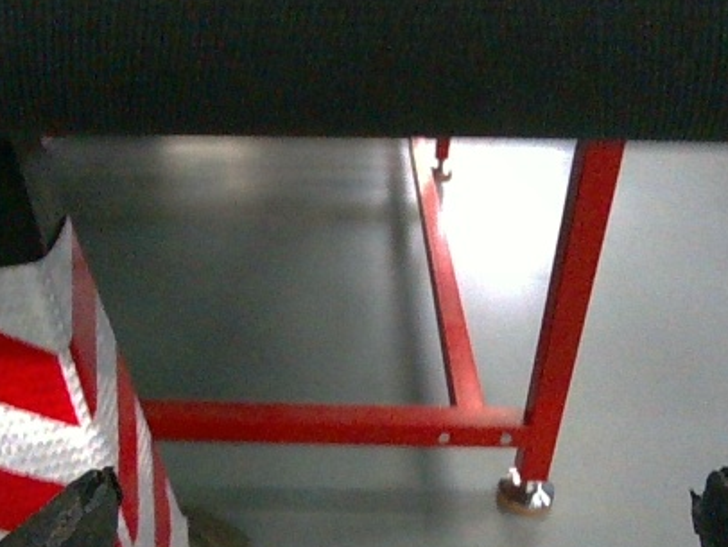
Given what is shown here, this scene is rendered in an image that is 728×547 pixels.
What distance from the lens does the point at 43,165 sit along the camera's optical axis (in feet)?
1.721

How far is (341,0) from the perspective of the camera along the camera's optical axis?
0.124m

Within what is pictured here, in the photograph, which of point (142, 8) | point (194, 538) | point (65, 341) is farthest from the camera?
point (194, 538)

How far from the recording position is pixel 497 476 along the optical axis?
0.994 metres

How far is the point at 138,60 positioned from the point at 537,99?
0.073 m

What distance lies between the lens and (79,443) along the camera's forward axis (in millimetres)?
537

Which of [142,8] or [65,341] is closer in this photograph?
[142,8]

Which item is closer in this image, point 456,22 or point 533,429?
point 456,22

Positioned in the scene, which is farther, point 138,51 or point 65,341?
point 65,341

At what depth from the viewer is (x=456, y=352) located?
101.7 centimetres

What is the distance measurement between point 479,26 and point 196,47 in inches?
1.95

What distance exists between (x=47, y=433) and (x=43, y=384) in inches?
1.65

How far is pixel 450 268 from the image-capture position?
122.7 centimetres

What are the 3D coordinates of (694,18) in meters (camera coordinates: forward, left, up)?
(0.128, -0.057, 0.044)

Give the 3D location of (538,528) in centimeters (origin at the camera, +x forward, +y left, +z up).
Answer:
(91.9, -22.7, -33.3)

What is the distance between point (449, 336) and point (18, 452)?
65.3 centimetres

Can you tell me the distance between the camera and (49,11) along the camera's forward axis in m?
0.124

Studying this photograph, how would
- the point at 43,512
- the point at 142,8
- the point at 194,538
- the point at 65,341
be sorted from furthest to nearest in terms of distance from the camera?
the point at 194,538, the point at 65,341, the point at 142,8, the point at 43,512

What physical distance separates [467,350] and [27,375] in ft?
2.110

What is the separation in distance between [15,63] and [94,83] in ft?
0.046

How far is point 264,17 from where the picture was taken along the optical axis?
0.126 meters

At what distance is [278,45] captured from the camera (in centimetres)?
13.1

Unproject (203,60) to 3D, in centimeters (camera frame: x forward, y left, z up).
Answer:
(13.1, 2.9, 3.8)
